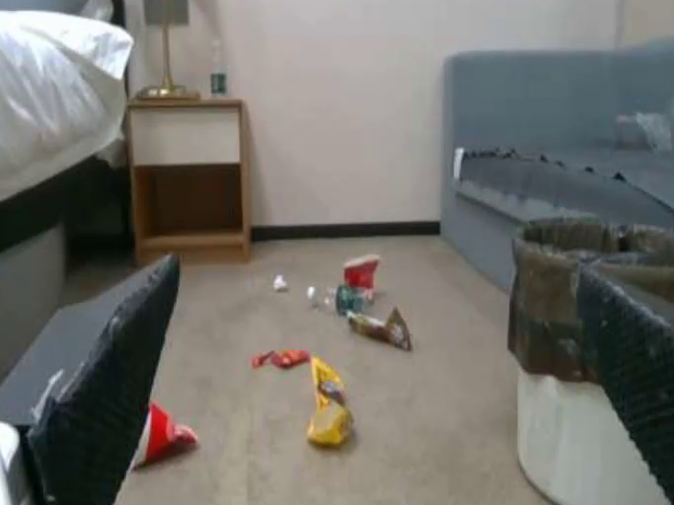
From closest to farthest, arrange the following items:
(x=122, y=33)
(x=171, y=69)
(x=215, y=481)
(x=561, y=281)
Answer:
(x=561, y=281), (x=215, y=481), (x=122, y=33), (x=171, y=69)

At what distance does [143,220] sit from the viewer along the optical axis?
5.450ft

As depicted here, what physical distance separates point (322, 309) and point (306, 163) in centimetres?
79.4

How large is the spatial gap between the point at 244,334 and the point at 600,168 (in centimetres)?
79.7

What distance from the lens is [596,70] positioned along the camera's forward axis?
1874 mm

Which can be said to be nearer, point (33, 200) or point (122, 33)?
point (33, 200)

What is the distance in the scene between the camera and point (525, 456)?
2.248 feet

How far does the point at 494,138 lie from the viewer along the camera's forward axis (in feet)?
6.210

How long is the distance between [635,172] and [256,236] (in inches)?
54.32

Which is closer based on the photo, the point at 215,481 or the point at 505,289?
the point at 215,481

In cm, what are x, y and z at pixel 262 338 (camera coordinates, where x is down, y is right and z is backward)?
(15.0, -17.2, -110.8)

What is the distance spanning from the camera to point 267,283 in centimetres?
147.7

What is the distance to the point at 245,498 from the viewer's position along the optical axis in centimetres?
63.7

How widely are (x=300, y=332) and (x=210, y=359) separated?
230mm

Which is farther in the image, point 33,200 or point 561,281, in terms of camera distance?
point 33,200

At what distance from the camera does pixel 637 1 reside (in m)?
1.942

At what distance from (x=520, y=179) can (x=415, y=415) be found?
656 mm

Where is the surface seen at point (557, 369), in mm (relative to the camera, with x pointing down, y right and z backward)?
(107, 268, -599)

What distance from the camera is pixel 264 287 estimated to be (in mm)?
1437

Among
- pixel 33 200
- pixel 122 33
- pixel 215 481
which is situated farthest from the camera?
pixel 122 33

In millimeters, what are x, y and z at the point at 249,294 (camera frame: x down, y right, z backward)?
(91, -251, -1379)

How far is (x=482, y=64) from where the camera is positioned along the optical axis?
1.853 metres

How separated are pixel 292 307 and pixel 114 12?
114.6 cm
